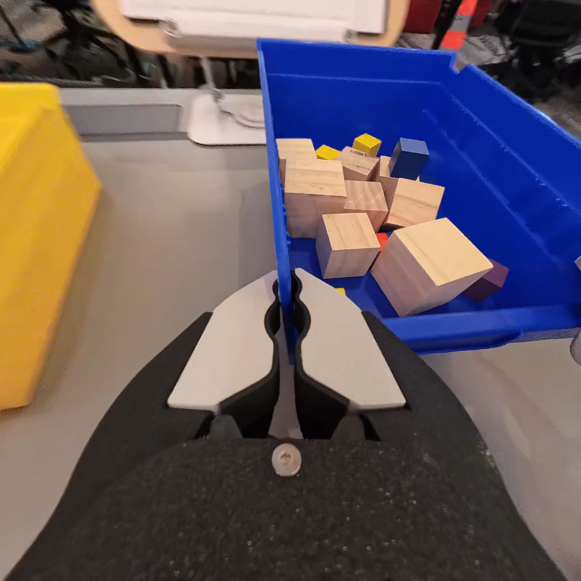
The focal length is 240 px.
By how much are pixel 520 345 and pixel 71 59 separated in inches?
125.58

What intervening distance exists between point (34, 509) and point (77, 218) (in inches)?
9.76

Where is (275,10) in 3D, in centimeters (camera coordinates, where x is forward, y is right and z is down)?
(26.5, -1.6, -30.4)

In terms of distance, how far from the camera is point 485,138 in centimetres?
21.8

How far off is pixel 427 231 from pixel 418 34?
454.2 centimetres

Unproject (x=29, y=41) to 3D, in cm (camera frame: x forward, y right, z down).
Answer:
(213.6, -228.4, -218.1)

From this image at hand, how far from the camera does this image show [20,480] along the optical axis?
163mm

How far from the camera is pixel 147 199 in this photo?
308 mm

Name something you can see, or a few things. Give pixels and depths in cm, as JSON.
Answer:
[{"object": "yellow bin", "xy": [34, 239], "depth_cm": 19.9}]

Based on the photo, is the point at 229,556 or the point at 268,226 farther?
the point at 268,226

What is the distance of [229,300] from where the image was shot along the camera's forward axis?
100 mm

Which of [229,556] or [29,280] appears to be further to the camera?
[29,280]

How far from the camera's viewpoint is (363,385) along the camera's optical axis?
2.67 inches

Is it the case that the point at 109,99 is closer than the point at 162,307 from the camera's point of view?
No

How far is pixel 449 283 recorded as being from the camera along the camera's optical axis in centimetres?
15.7

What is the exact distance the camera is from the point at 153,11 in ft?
0.819

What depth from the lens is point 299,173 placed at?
20.5cm

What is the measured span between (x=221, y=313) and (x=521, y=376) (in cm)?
27.4
